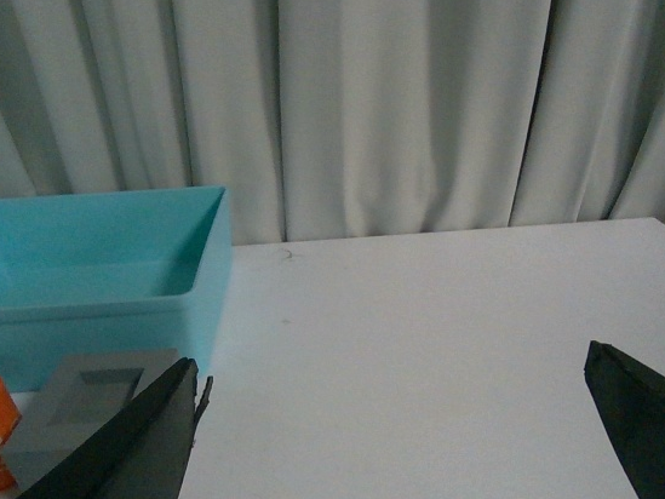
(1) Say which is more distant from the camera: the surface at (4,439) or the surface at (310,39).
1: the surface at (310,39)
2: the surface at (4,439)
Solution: 1
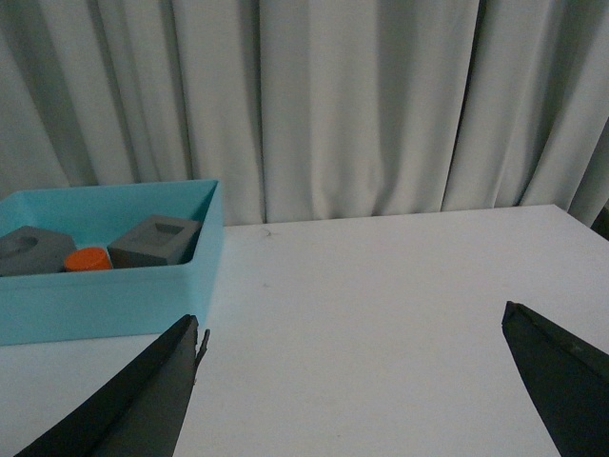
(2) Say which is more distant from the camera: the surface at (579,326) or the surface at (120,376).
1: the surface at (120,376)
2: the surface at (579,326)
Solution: 2
